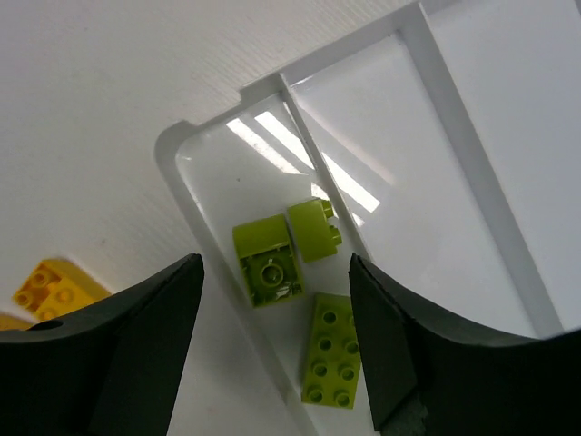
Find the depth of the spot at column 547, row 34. around 212 mm
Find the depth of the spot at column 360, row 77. around 213 mm
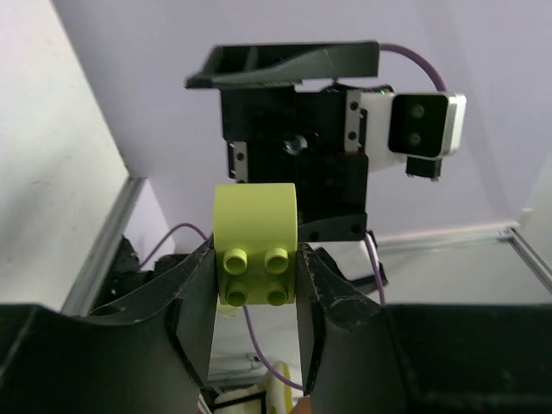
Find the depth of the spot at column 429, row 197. around 837 mm
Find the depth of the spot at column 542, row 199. around 1024 mm
